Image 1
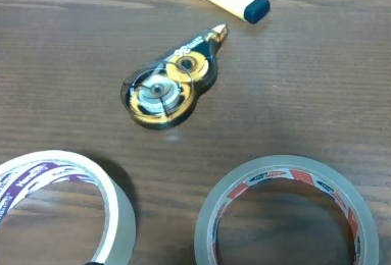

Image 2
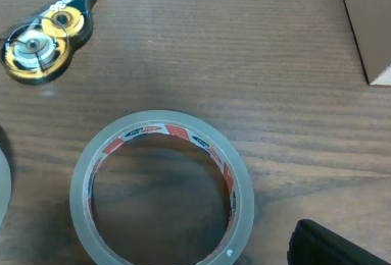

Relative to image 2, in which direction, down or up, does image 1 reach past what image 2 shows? Up.
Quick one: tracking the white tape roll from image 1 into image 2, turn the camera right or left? Left.
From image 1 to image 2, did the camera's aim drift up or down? Down.
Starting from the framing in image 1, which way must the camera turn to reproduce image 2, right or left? Right.
